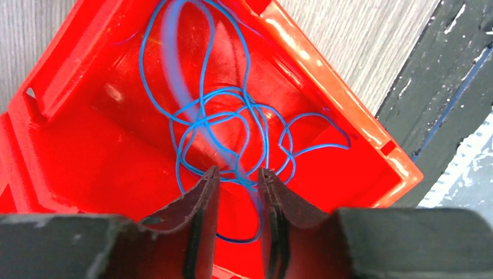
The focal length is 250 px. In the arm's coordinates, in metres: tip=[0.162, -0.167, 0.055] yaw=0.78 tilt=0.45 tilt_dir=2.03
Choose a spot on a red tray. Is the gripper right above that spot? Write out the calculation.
Red tray: at (88, 156)
Going straight down, the gripper lands at: (232, 139)
Gap right in the image ~ -0.080 m
Gap up in the image ~ 0.017 m (measured parallel to the ground, though from here the point appears below the landing spot)
Image right, in the arm's axes = (cos(yaw), sin(yaw)) = (cos(0.78), sin(0.78)) = (0.711, 0.703)
Image up, in the arm's axes = (-sin(yaw), cos(yaw)) = (-0.703, 0.711)
Move = gap right * image right + gap up * image up = -0.080 * (0.711, 0.703) + 0.017 * (-0.703, 0.711) = (-0.069, -0.044) m
Target = tip + move = (0.162, -0.167) + (-0.069, -0.044) = (0.093, -0.211) m
Length of the move = sqrt((-0.069)**2 + (-0.044)**2) = 0.082 m
Lined up (within 0.02 m)? 0.082 >= 0.02, so no
